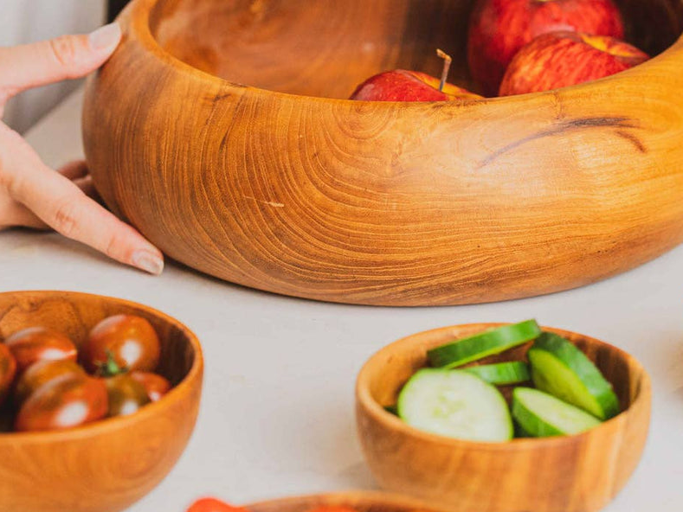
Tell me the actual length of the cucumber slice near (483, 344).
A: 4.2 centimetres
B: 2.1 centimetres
A
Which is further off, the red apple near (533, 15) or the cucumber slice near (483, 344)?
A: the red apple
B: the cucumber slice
A
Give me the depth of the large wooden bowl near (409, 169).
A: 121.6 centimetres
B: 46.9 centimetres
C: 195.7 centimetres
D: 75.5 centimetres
D
